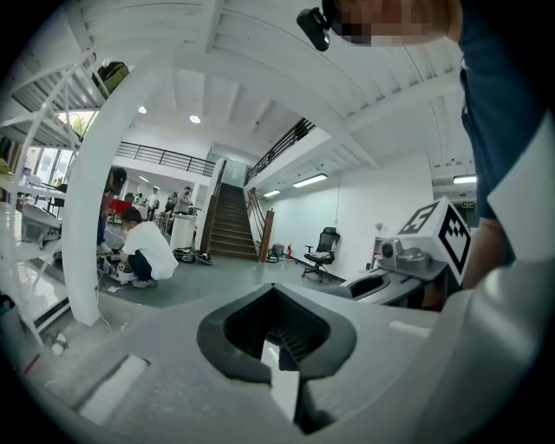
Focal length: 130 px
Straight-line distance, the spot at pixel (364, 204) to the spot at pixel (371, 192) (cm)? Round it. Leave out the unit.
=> 27
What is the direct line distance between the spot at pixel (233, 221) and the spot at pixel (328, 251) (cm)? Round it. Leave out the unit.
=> 284
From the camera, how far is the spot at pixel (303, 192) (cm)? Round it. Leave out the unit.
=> 418
